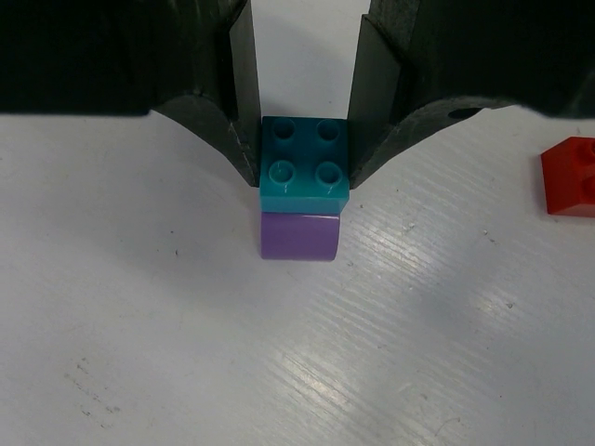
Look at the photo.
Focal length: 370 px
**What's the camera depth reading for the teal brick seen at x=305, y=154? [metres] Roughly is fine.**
roughly 0.13 m

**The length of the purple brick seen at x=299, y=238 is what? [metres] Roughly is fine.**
roughly 0.03 m

